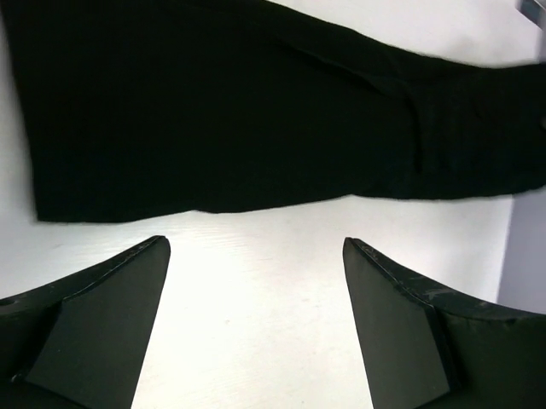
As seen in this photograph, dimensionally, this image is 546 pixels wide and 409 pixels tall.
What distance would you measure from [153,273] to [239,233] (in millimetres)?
203

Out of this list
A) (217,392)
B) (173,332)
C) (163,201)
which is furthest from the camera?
(217,392)

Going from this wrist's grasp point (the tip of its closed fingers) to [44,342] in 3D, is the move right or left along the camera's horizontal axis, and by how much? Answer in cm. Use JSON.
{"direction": "left", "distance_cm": 4.1}

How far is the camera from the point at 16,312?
0.07m

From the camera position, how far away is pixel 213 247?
0.32m

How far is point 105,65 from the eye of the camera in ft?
0.80

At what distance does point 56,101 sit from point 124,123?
46 mm

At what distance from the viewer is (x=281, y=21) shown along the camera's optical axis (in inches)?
12.34

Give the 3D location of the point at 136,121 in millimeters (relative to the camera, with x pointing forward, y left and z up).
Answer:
(259, 101, 67)

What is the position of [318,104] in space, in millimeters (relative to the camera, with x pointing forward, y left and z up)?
(348, -54, 108)

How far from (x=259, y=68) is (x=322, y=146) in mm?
104

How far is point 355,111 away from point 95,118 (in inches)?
10.37

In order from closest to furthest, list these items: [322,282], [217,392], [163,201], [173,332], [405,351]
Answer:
1. [405,351]
2. [163,201]
3. [173,332]
4. [217,392]
5. [322,282]

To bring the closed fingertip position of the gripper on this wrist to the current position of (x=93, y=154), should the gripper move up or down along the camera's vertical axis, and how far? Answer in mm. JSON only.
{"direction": "up", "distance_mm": 56}

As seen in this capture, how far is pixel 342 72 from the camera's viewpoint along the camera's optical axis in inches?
14.13

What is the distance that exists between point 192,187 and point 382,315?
22.4 cm

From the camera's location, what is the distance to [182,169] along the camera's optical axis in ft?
0.94

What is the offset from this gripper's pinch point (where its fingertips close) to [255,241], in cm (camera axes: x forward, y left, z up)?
(19.6, 0.6, -1.8)

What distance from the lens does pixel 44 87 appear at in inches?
8.92

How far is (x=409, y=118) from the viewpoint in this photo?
0.42m

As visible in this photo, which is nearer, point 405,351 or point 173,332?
point 405,351

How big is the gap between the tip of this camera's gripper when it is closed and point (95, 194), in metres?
0.16

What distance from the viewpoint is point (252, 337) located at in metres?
0.36

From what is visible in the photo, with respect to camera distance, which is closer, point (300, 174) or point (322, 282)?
point (300, 174)

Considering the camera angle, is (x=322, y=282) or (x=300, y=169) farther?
(x=322, y=282)

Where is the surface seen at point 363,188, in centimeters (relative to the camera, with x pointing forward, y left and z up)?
(40.4, -11.6, 2.3)

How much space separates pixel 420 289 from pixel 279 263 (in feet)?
0.93
